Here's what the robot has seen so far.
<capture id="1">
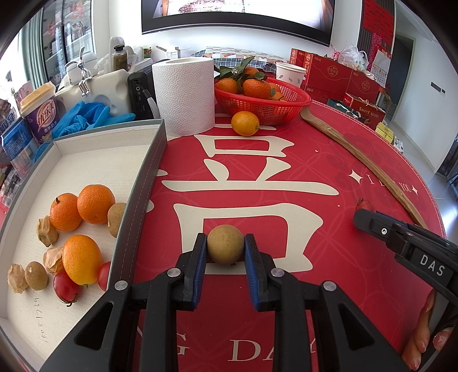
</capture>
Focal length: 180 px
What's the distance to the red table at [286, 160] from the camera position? 7.7 inches
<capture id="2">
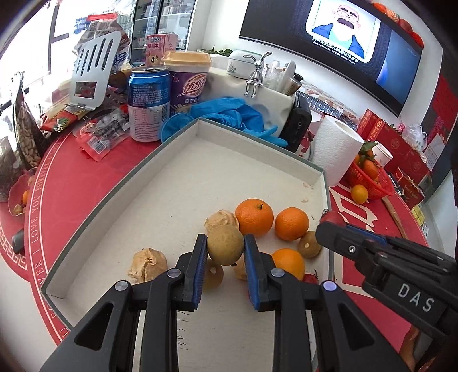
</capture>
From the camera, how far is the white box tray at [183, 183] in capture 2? 7.8 inches
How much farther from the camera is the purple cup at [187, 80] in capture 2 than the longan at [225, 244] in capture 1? 4.3 inches
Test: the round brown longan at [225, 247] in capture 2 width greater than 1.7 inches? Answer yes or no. No
